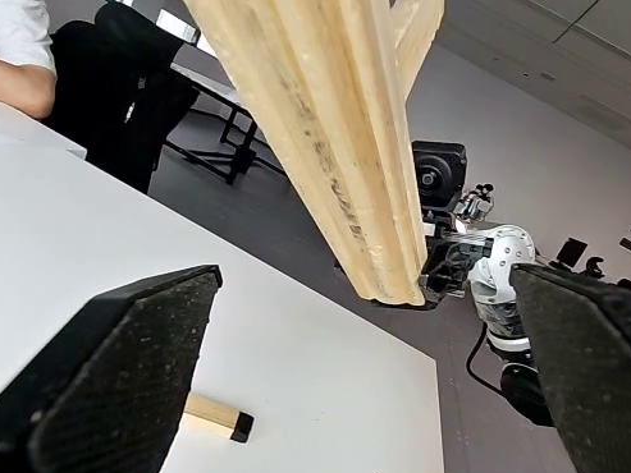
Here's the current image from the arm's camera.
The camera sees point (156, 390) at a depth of 7.2cm.
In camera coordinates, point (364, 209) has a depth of 14.5cm.
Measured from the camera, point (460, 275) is 29.9cm away.
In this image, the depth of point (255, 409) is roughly 38.7cm.
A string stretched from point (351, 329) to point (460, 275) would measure 34.9cm.
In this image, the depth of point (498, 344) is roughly 36.7cm.
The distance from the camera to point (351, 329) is 62.2cm.
